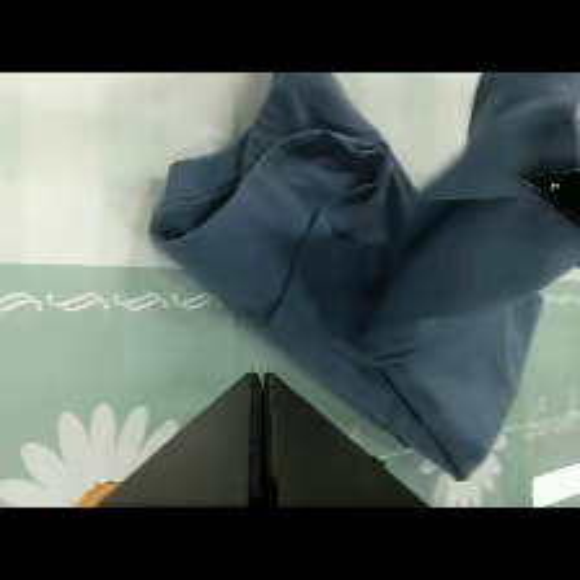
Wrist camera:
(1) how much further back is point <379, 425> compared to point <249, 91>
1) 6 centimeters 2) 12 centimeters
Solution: 1)
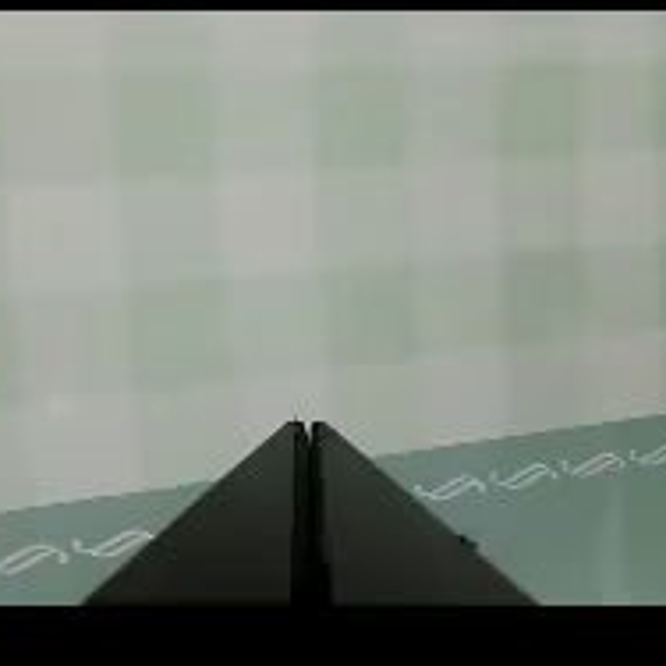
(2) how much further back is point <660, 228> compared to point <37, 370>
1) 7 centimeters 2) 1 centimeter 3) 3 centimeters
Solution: 1)
